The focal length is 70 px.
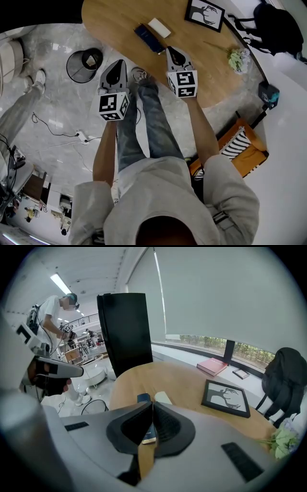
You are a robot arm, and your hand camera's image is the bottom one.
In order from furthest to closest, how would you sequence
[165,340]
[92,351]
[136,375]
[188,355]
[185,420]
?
[92,351] > [165,340] > [188,355] > [136,375] > [185,420]

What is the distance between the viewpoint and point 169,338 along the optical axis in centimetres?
112.8

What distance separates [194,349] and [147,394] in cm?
85.3

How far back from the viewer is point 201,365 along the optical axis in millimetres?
523

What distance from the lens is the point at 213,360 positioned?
57.8 centimetres

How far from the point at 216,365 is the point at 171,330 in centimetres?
71.8

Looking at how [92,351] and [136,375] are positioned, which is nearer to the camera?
[136,375]

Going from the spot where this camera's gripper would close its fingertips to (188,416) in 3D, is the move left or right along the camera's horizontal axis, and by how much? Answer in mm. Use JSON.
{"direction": "right", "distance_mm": 40}

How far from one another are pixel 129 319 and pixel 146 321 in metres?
0.150

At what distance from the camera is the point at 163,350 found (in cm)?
111.7

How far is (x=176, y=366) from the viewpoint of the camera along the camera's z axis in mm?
489

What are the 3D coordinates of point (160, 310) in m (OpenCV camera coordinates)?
(0.103, -0.879, 0.953)

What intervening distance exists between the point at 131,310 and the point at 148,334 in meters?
0.252

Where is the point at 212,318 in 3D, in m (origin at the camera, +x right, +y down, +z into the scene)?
(0.510, -0.433, 0.456)

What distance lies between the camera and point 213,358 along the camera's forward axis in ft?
1.972

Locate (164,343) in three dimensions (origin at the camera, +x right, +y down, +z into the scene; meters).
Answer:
(0.196, -0.441, 1.305)

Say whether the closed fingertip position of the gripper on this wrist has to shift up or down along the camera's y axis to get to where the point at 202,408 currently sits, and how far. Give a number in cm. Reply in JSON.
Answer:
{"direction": "down", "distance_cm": 8.9}

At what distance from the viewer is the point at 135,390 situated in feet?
1.069

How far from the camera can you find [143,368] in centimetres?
51.6

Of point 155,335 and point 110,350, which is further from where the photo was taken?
point 155,335

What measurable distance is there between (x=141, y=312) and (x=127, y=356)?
1.283ft

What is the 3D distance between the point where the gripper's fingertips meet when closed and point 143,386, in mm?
249

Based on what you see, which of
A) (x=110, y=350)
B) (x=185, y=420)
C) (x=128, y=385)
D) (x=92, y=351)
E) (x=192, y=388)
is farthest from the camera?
(x=92, y=351)

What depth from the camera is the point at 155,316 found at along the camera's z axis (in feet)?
3.624

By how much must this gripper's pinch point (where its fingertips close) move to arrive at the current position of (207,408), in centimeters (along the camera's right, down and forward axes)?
(19.6, 9.1, 9.3)

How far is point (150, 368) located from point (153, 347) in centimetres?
91.0

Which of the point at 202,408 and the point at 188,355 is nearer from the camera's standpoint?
the point at 202,408
